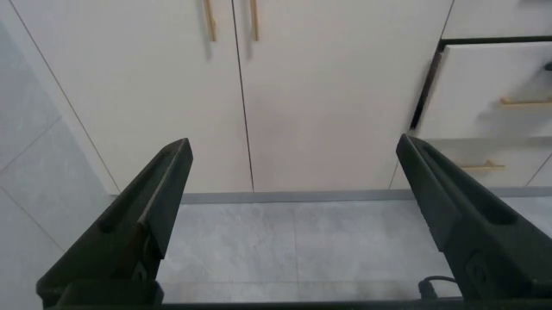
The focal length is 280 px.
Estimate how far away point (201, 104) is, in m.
0.66
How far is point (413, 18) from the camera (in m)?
0.54
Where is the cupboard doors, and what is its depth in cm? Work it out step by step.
Position in the image: (285, 77)
Endpoints: (244, 95), (417, 95)
Apparent span = 417 - 244 = 173 px
Actual span ≈ 40.7 cm
Distance = focal length · actual span / apparent span = 280 · 40.7 / 173 = 65.9 cm
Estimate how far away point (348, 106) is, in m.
0.67
